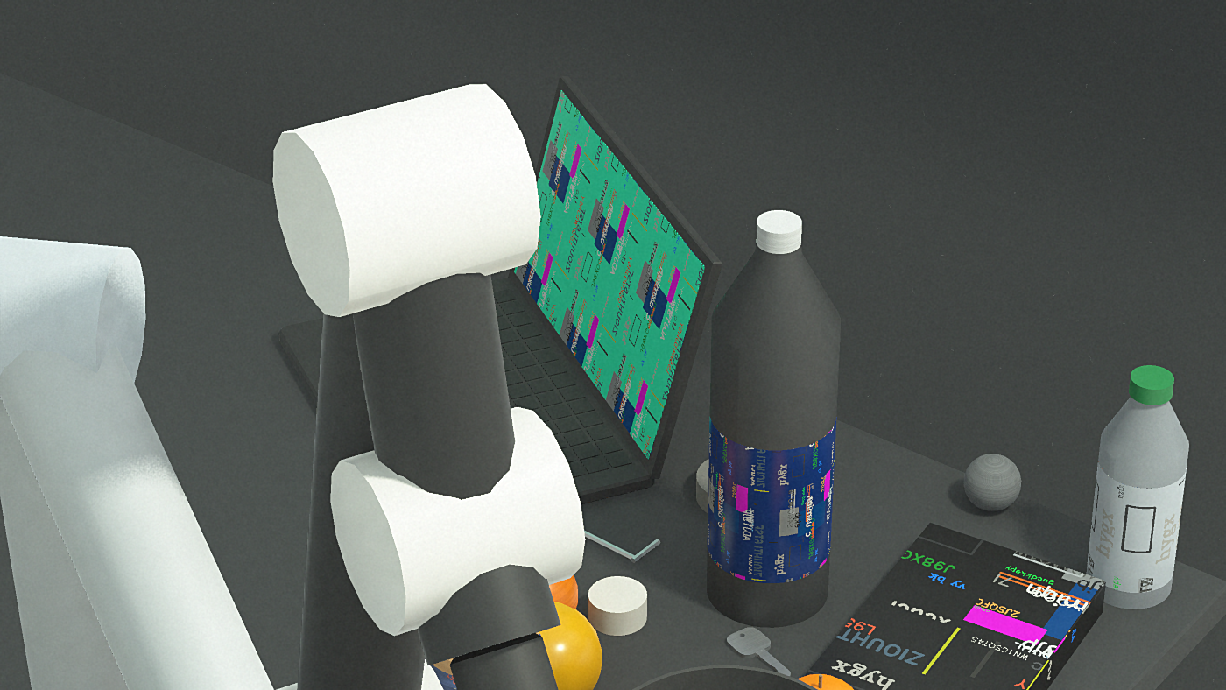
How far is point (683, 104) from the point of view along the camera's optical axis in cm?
270.7

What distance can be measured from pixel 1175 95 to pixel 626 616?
2.003 ft

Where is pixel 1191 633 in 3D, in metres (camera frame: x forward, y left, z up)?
(2.195, -0.412, -0.206)

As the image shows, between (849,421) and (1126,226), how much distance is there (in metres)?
0.39

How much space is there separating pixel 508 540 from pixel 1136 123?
38.10 inches

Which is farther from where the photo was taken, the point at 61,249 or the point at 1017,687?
the point at 1017,687

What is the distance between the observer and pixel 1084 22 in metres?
2.40

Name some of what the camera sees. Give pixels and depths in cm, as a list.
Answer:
- hex key (621, 551): 225.4 cm
- cap (617, 606): 217.4 cm

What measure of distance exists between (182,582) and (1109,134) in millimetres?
1090

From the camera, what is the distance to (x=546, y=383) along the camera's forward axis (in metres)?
2.42

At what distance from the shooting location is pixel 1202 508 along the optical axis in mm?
2551

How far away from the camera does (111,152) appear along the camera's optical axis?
2745 mm

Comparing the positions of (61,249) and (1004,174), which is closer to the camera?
(61,249)

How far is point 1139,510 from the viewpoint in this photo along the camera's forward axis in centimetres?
215.4

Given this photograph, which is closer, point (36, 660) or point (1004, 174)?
point (36, 660)

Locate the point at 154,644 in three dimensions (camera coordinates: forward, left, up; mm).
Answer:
(1569, 234, -152)

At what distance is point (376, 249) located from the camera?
4.958ft

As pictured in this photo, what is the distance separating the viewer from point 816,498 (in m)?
2.14
